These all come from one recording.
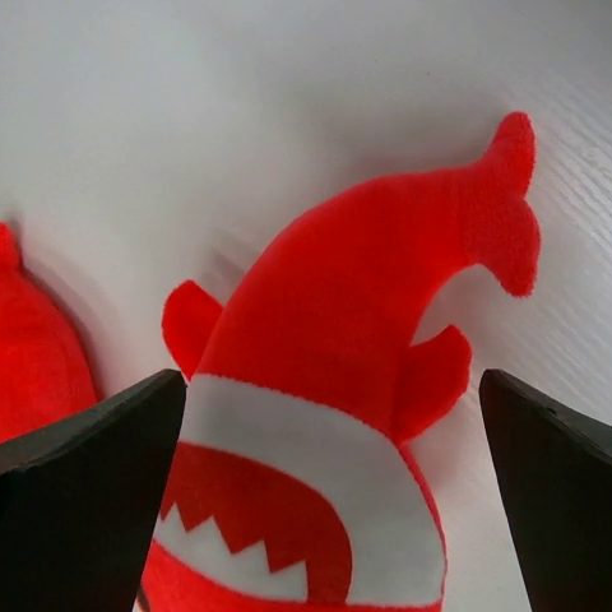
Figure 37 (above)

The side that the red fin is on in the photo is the right.
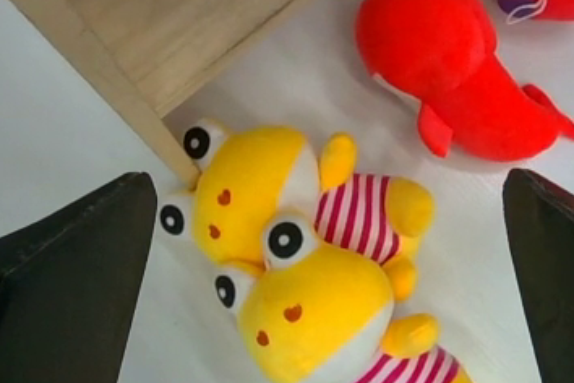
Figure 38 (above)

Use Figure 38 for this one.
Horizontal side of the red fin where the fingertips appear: left
